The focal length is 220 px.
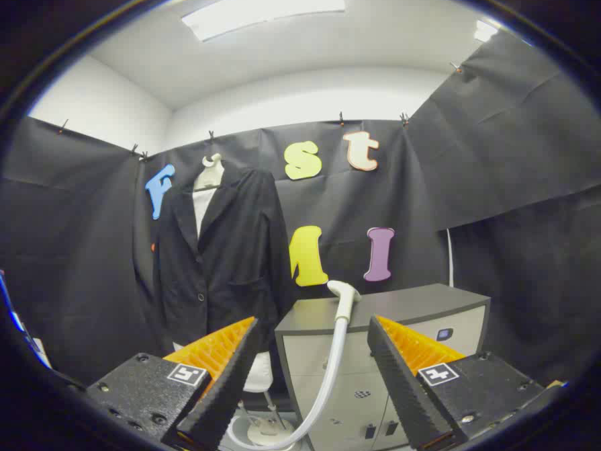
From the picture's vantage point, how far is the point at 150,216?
3.802ft

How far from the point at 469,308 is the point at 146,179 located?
5.865 feet

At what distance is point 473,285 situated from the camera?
732 millimetres

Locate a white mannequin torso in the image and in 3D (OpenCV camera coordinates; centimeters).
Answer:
(208,174), at (-31.1, -20.0, 68.0)

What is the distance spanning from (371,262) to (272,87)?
179.3cm

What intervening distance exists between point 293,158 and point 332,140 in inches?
9.71

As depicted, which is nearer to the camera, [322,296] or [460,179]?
[460,179]

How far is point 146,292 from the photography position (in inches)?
41.28

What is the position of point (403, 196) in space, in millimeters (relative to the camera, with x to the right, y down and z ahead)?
(532, -180, 1047)

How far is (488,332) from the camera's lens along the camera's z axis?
1.881 feet

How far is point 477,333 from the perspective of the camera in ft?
1.130

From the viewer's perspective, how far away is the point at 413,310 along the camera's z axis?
43.2cm

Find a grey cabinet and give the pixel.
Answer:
[412, 305]

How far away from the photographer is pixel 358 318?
45.0 centimetres

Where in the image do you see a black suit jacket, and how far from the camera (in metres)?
(224,252), 0.575 metres

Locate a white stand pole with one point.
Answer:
[269, 400]

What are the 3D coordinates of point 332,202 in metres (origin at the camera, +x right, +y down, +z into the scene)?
(0.151, -0.128, 1.051)

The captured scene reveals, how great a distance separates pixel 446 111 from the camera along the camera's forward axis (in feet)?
2.180

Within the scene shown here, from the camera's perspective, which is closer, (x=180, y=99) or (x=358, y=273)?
(x=358, y=273)

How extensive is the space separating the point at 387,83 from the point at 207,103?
5.534 feet

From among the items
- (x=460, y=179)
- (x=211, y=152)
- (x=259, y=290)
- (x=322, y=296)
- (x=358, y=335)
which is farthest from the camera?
(x=211, y=152)
